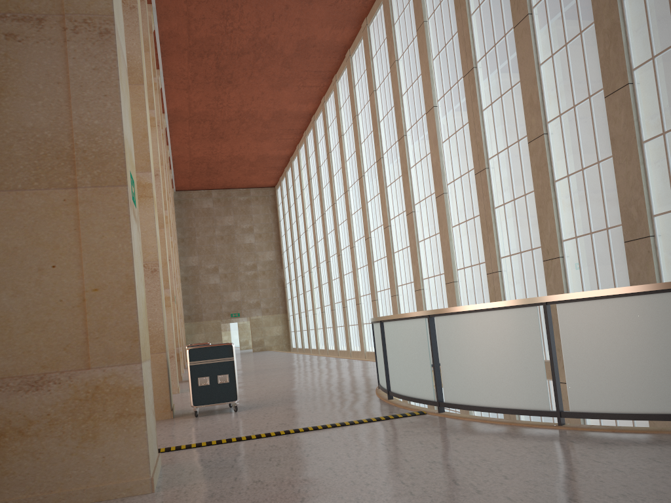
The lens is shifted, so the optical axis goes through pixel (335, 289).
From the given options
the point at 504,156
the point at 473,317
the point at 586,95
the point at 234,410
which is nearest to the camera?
the point at 473,317

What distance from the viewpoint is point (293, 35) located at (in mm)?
30834

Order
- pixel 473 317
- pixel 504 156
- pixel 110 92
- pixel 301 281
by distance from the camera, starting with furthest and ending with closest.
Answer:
1. pixel 301 281
2. pixel 504 156
3. pixel 473 317
4. pixel 110 92

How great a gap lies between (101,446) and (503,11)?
17323 mm

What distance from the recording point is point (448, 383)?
9564 millimetres

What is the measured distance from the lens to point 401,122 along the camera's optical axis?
86.4ft

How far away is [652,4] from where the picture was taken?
12.5m

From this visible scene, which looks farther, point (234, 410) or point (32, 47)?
point (234, 410)

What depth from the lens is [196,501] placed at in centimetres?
598

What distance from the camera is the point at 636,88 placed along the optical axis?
13079 mm

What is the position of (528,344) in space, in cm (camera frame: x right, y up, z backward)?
(271, -77, -813)

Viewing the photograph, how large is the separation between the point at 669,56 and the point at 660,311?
7950 mm

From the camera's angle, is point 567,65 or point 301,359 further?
point 301,359

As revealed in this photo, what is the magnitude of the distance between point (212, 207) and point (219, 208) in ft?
2.43

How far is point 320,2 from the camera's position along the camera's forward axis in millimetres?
28076

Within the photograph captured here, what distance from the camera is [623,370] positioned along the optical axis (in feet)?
23.7

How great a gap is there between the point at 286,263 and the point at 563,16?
1818 inches

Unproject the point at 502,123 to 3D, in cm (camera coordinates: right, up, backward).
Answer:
(534, 530, -1850)

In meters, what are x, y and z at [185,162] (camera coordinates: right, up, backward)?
(-13.05, 11.11, -50.55)

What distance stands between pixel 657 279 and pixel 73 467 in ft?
39.6

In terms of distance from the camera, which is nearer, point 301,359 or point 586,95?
point 586,95

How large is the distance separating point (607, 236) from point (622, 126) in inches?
104

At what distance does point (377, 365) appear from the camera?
14.0 metres
